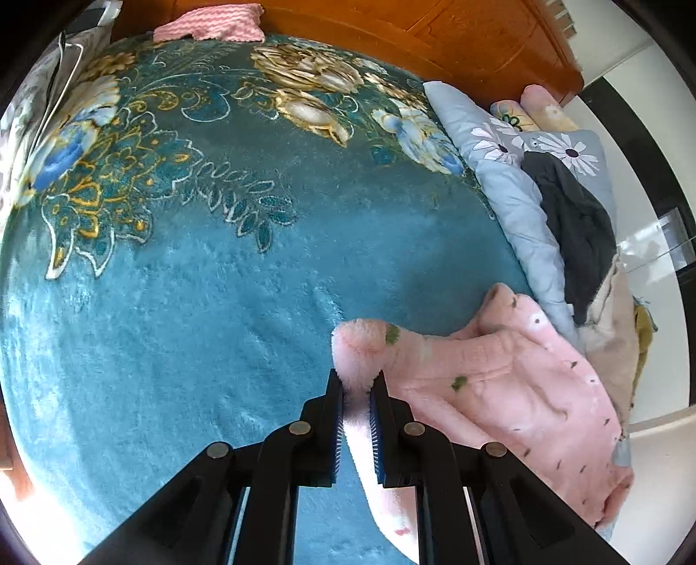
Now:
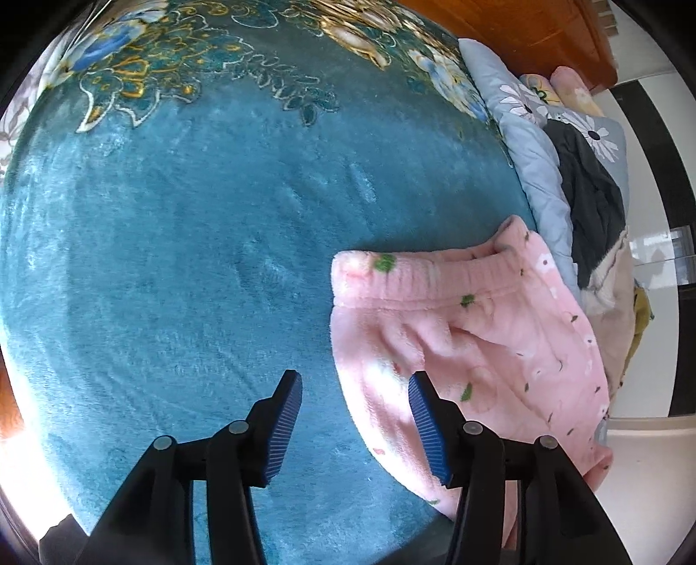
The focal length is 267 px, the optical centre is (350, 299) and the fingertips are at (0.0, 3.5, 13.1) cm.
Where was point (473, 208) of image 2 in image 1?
[453, 288]
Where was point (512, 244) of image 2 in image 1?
[499, 320]
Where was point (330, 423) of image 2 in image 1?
[324, 532]
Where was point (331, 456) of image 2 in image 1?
[328, 555]
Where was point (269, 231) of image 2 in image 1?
[239, 384]
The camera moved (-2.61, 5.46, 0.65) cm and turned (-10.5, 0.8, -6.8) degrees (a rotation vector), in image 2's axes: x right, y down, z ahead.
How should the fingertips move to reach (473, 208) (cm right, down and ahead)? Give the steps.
Same point in image 1: (453, 288)
Lens distortion: too large to triangulate
Depth ≈ 26.5 cm
Right of the camera ≈ 13.8 cm
Down from the camera ≈ -10.3 cm
Offset = (right, down, depth) − fingertips = (13.8, -10.3, 26.5) − (0.0, 3.5, 13.1) = (13.8, -13.8, 13.4) cm
Is that point where the fingertips would close? no
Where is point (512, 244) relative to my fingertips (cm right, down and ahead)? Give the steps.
Same point in image 1: (499, 320)
Lens distortion: too large to triangulate
Depth ≈ 25.4 cm
Right of the camera ≈ 18.0 cm
Down from the camera ≈ -6.2 cm
Offset = (right, down, depth) − fingertips = (18.0, -6.2, 25.4) − (0.0, 3.5, 13.1) = (18.0, -9.7, 12.3) cm
Is that point where the fingertips would close? no
